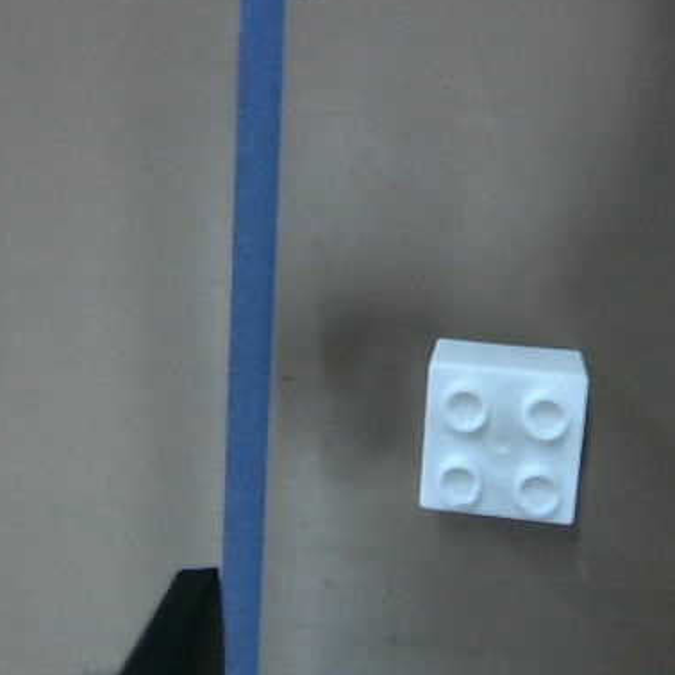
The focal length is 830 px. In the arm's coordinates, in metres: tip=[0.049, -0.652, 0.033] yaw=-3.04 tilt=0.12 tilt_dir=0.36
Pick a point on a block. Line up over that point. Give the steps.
Block: pixel (504, 427)
Where the gripper would land: (486, 502)
Error right in the picture ≈ 0.005 m
Error up in the picture ≈ 0.026 m
Picture right, in the arm's axes = (cos(yaw), sin(yaw)) = (cos(-3.04), sin(-3.04)) = (-0.995, -0.101)
Picture up, in the arm's axes = (-sin(yaw), cos(yaw)) = (0.101, -0.995)
Move = error right × picture right + error up × picture up = 0.005 × (-0.995, -0.101) + 0.026 × (0.101, -0.995) = (-0.002, -0.026) m
Target = tip + move = (0.049, -0.652) + (-0.002, -0.026) = (0.047, -0.678) m
Distance to move = √((-0.002)² + (-0.026)²) = 0.026 m
Lined up before the move (within 0.02 m)? 0.026 ≥ 0.02, so no
